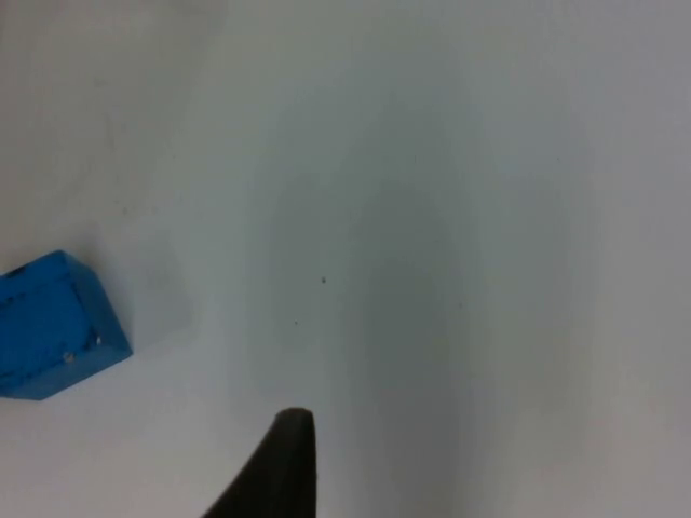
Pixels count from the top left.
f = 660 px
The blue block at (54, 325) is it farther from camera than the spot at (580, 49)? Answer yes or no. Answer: No.
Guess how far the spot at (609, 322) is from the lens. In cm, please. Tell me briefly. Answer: About 35.1 cm from the camera.
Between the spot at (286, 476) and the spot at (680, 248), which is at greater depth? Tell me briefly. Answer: The spot at (680, 248) is the farther one.
